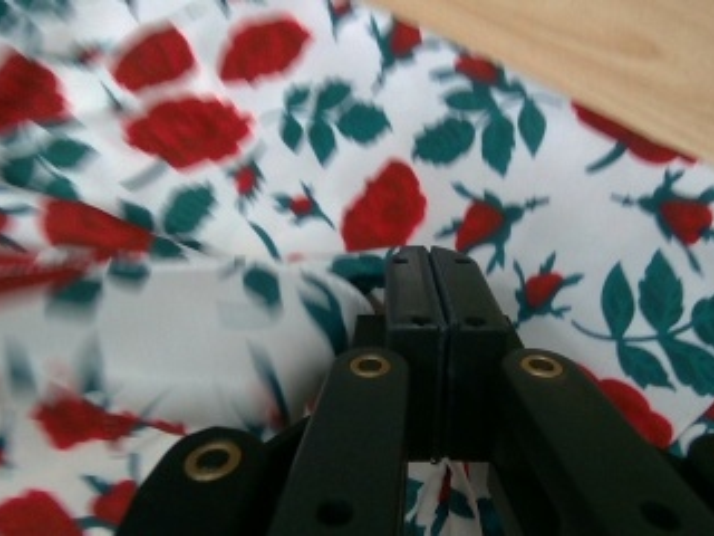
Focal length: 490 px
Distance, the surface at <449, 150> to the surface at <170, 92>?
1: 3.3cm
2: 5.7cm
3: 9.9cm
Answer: 3
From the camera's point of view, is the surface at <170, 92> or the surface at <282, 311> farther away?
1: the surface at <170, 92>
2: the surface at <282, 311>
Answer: 1
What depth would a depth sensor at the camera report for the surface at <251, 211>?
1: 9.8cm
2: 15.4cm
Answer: 2
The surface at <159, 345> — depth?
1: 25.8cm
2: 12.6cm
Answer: 2
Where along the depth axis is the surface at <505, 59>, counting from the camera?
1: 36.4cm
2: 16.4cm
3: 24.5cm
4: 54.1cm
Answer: 2
